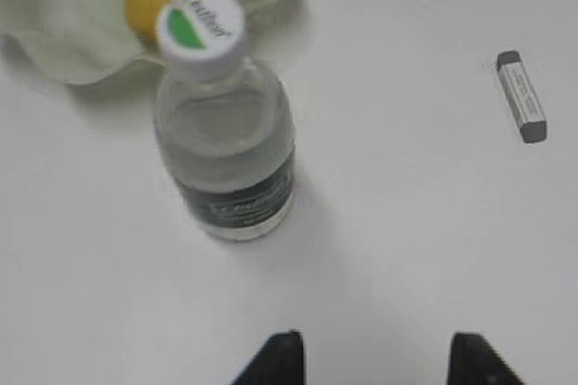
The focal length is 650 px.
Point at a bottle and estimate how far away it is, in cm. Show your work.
Location: (223, 124)
Edges: (156, 131), (286, 98)
Size in the image = √((286 - 156)² + (131 - 98)²) = 134 px
True size ≈ 5.7 cm
Depth = focal length × true size / size in the image = 650 × 5.7 / 134 = 27.6 cm
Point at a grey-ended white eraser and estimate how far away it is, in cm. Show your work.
Location: (522, 97)
Edges: (503, 52), (539, 140)
Size in the image = √((539 - 503)² + (140 - 52)²) = 95 px
True size ≈ 6.3 cm
Depth = focal length × true size / size in the image = 650 × 6.3 / 95 = 43.1 cm
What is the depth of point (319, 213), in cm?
38.5
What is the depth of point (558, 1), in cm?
46.0
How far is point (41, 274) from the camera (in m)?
0.359
